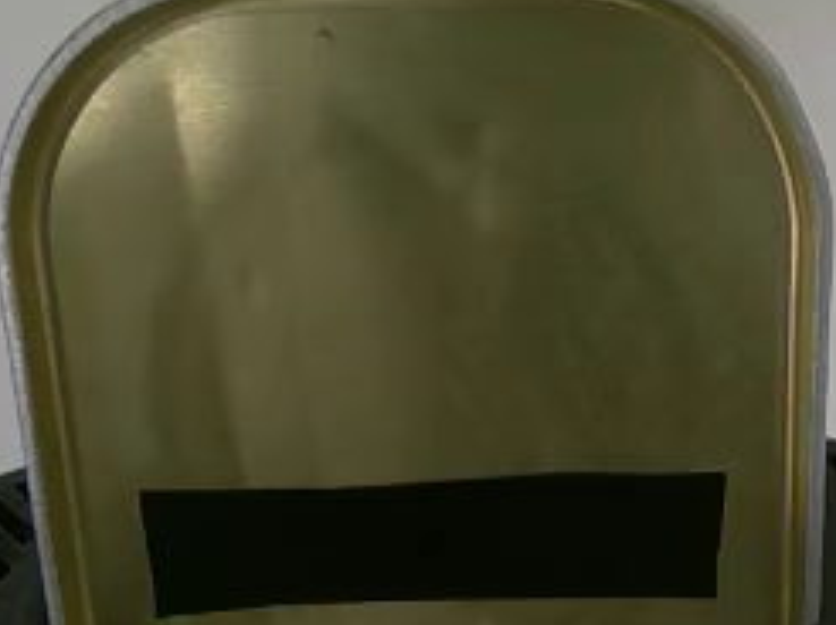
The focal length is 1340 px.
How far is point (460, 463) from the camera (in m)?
0.092
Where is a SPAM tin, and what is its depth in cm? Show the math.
Pixel: (419, 327)
Edges: (45, 585), (817, 585)
Span in the image = 817 - 45 = 772 px
Physical span ≈ 5.4 cm
Depth = focal length * physical span / span in the image = 1340 * 5.4 / 772 = 9.4 cm
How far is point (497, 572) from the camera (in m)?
0.093
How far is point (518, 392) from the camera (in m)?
0.091
